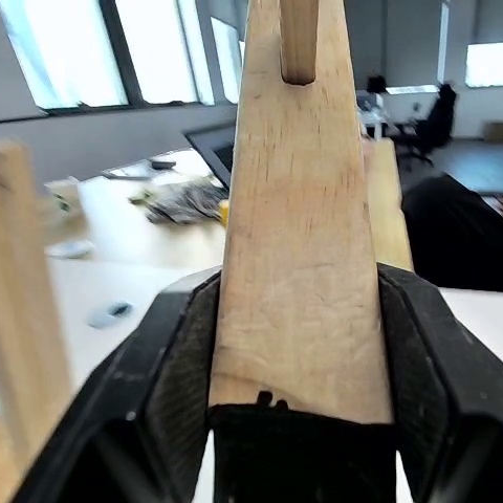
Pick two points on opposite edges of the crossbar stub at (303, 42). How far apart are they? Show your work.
Real span ≈ 1.1 cm
Opposite edges: (281, 42), (315, 42)
Apparent span = 315 - 281 = 34 px
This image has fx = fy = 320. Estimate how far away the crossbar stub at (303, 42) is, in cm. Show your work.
Distance from the camera = focal length · real span / apparent span = 320 · 1.1 / 34 = 10.4 cm
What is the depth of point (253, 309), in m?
0.08
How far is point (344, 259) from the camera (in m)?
0.09
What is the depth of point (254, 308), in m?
0.08
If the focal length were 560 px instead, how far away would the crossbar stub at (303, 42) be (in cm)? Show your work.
Distance from the camera = focal length · real span / apparent span = 560 · 1.1 / 34 = 18.1 cm
